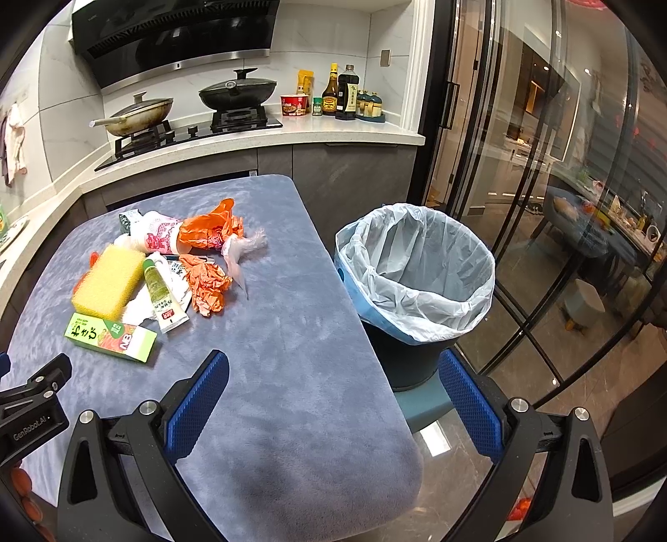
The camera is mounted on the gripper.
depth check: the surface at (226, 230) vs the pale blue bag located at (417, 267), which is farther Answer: The pale blue bag located at (417, 267).
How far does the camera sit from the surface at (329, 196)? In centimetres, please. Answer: 96.9 centimetres.
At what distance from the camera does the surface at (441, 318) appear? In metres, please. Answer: 0.313 metres.
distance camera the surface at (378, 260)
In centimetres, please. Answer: 50.4 centimetres.
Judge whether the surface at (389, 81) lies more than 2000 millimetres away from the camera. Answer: No.
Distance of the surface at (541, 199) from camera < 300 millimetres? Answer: No.
